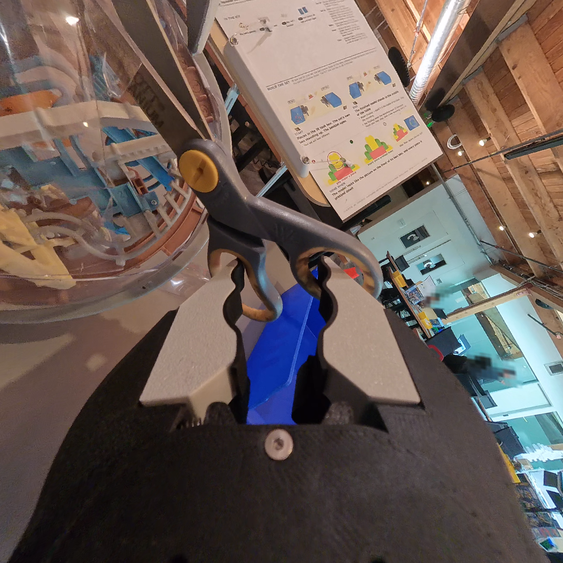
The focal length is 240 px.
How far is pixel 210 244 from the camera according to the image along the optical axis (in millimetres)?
126

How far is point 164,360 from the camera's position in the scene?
0.07 meters

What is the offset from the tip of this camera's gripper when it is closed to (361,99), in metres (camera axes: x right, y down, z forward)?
(0.140, -0.305, 0.262)

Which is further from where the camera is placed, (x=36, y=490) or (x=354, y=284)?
(x=36, y=490)

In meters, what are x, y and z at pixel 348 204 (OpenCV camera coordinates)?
(0.108, -0.124, 0.380)

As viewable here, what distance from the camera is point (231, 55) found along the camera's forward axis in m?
0.34

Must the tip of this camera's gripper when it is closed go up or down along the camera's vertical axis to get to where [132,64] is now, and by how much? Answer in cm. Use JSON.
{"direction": "up", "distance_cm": 7.0}

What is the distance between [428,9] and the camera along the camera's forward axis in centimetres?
382.7

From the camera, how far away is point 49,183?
0.367 ft

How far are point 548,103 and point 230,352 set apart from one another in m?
5.05

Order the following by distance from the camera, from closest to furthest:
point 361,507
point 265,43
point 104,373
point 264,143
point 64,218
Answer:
point 361,507
point 64,218
point 104,373
point 265,43
point 264,143

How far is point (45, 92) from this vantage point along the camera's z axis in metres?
0.10

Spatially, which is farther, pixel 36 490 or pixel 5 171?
pixel 36 490

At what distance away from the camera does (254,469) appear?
46mm

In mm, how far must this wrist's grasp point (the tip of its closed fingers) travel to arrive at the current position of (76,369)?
171

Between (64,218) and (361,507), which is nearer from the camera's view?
(361,507)

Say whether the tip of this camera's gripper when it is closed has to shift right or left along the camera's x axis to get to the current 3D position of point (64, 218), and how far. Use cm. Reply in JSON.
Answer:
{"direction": "left", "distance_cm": 10.9}

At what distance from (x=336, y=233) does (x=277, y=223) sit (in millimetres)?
28

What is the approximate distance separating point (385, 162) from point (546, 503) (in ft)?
9.85

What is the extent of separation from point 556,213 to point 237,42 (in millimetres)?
6416

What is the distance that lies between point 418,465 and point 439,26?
15.433ft

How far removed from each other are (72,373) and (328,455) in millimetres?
203

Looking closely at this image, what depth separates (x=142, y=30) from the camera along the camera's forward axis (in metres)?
0.08

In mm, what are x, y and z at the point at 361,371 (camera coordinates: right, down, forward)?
(23, 26, 69)

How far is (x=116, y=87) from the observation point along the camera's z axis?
0.11 metres

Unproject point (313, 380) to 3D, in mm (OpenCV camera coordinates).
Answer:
(12, 35, 84)

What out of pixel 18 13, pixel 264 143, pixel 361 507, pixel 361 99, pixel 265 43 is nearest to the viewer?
pixel 361 507
